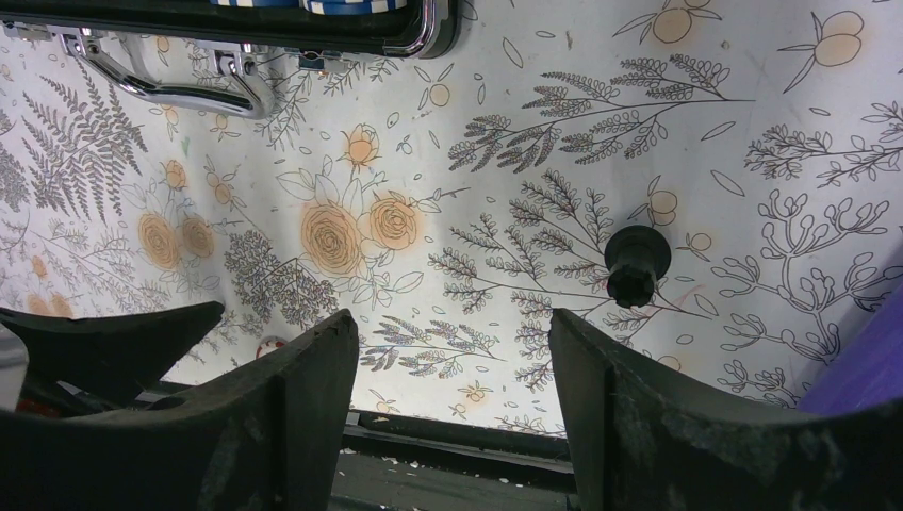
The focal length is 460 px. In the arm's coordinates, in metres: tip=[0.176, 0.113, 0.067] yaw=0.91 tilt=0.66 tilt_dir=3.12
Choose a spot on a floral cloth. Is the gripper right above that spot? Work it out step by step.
Floral cloth: at (433, 183)
Spot straight below the gripper: (515, 255)
Gap right in the image ≈ -0.039 m
Gap up in the image ≈ 0.029 m
Image right, in the arm's axes = (cos(yaw), sin(yaw)) = (cos(0.91), sin(0.91)) = (0.614, 0.790)
Image up, in the arm's axes = (-sin(yaw), cos(yaw)) = (-0.790, 0.614)
Move = gap right × image right + gap up × image up = -0.039 × (0.614, 0.790) + 0.029 × (-0.790, 0.614) = (-0.047, -0.013) m
Target = tip + move = (0.176, 0.113) + (-0.047, -0.013) = (0.129, 0.100) m
Distance to move = √((-0.047)² + (-0.013)²) = 0.049 m
Lined up (within 0.02 m)? 0.049 ≥ 0.02, so no
